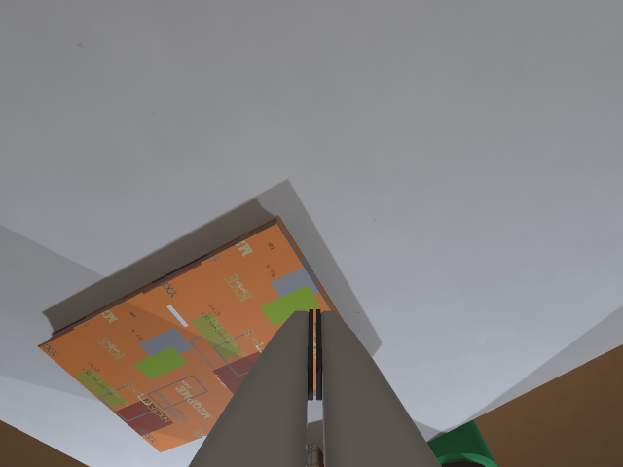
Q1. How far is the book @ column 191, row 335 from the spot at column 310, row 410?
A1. 146 millimeters

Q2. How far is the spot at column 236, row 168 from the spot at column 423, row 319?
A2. 195 millimeters

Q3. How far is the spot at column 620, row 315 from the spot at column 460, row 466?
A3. 200 millimeters

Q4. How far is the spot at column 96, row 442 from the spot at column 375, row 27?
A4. 464 millimeters

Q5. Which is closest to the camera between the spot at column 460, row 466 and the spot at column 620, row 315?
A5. The spot at column 620, row 315

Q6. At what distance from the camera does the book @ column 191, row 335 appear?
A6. 245 millimeters

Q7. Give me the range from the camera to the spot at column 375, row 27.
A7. 173 millimeters

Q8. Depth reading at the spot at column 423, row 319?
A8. 255 millimeters

